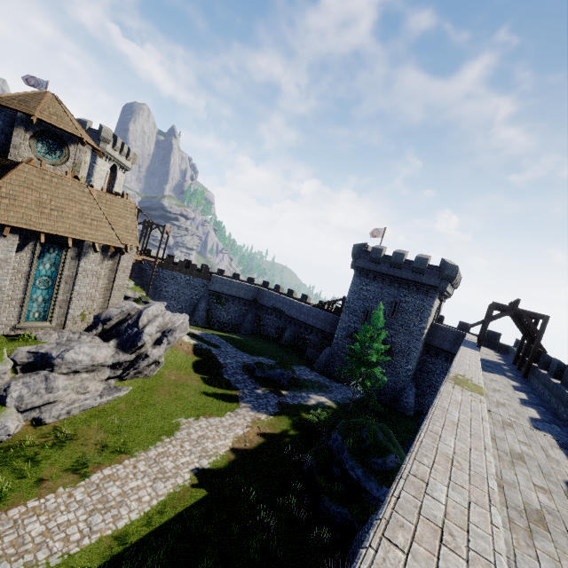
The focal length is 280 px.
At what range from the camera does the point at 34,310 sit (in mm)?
16031

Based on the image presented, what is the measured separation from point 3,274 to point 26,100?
418 inches

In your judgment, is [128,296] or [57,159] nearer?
[57,159]

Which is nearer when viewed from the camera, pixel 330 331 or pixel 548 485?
pixel 548 485

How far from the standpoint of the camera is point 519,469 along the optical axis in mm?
6215

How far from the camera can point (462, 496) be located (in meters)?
3.10

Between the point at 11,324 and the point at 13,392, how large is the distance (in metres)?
4.03

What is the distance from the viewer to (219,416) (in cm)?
2067

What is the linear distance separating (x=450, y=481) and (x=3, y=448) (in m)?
18.1

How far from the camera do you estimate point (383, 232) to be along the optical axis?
132 ft

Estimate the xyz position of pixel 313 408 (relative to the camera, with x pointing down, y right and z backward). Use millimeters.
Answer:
(11272, 2688, -25672)

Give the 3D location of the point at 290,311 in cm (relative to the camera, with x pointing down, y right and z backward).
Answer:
(427, 105, -4481)

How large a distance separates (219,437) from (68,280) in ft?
43.9

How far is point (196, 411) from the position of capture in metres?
20.4

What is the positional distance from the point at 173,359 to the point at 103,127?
34.5m

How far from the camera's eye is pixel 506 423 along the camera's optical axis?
29.5 feet

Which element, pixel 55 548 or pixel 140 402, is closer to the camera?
pixel 55 548

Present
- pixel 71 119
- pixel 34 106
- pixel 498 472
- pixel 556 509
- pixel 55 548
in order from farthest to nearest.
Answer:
pixel 71 119
pixel 34 106
pixel 55 548
pixel 498 472
pixel 556 509

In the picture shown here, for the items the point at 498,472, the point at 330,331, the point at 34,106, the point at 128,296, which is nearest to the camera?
the point at 498,472

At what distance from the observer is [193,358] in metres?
26.8

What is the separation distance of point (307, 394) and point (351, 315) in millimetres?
12171

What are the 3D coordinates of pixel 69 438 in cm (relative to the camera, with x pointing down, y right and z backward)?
(786, -1087, -1441)

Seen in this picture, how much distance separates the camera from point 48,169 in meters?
16.1
